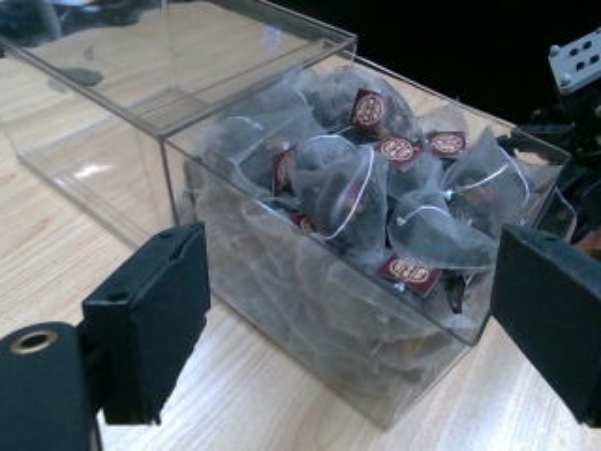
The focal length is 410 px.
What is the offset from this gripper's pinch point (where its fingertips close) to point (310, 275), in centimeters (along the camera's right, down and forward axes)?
(-0.9, 1.3, 5.3)

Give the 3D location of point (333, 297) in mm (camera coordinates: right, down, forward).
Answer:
(13, 29, 163)

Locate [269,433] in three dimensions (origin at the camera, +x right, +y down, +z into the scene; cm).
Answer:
(-1.5, 9.9, 19.4)

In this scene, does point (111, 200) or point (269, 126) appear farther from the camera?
point (111, 200)

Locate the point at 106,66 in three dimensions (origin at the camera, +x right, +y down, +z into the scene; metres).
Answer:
(-0.156, -0.128, 0.331)

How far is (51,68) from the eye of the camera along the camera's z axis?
194 mm

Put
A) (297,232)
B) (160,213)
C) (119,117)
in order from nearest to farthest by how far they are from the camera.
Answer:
1. (297,232)
2. (119,117)
3. (160,213)

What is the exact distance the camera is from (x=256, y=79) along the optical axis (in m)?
0.217

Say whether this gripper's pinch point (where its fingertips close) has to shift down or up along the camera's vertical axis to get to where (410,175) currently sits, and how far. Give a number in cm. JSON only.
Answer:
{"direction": "up", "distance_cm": 3.1}

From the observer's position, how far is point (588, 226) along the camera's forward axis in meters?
0.234

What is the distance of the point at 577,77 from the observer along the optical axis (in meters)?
0.219

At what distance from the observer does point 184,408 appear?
0.198 m

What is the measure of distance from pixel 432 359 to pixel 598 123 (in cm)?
18.3

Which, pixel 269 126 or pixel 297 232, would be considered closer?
pixel 297 232

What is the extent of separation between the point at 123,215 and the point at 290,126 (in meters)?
0.124

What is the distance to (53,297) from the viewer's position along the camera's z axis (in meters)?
0.234

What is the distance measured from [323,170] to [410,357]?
3.41 inches

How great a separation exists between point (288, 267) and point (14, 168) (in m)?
0.252

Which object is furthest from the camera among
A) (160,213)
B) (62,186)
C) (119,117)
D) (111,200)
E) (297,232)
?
(62,186)

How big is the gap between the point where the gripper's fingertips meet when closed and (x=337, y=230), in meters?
0.050

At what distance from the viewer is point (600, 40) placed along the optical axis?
9.12 inches

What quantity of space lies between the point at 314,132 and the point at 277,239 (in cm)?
6.4

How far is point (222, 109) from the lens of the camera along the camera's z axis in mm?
190

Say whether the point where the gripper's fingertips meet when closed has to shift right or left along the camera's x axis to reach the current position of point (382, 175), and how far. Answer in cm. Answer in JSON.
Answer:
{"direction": "right", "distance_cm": 2.4}

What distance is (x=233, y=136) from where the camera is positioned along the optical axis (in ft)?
0.587

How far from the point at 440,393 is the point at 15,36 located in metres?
0.339

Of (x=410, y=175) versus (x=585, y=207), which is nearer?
(x=410, y=175)
